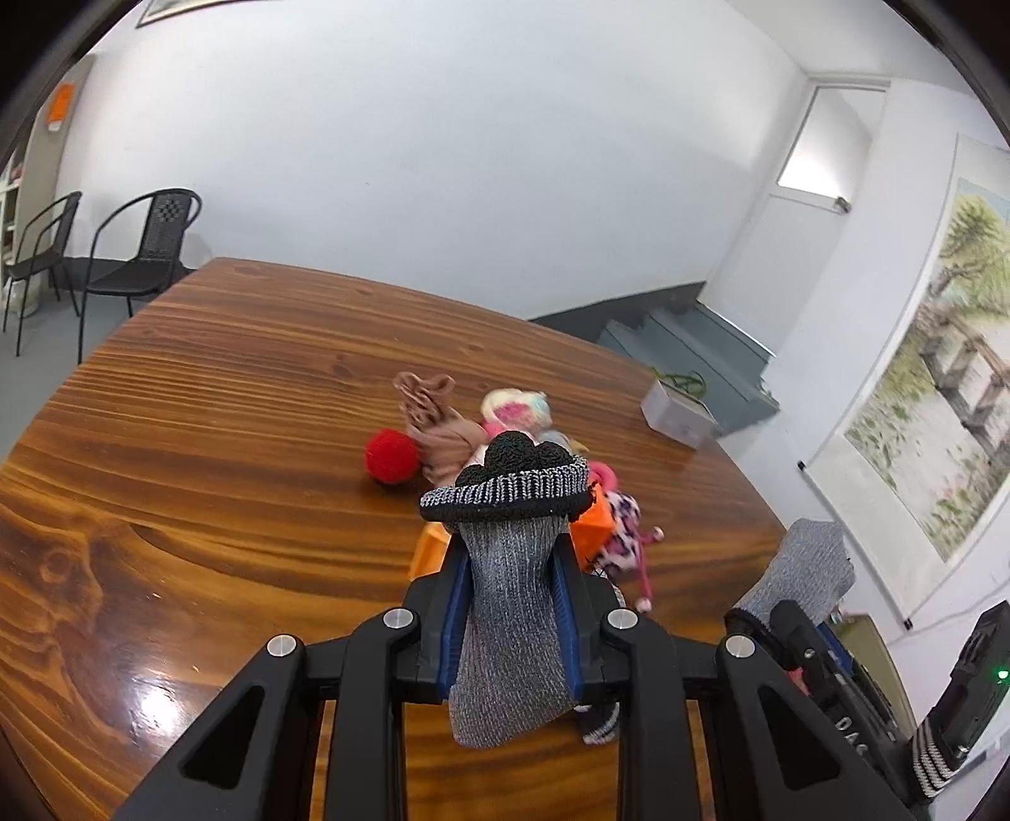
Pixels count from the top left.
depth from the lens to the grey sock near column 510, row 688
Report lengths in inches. 4.0
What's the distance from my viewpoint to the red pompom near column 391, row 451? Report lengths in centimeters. 27.2
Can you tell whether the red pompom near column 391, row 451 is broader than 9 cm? No
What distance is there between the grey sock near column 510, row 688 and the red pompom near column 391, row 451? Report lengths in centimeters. 20.3
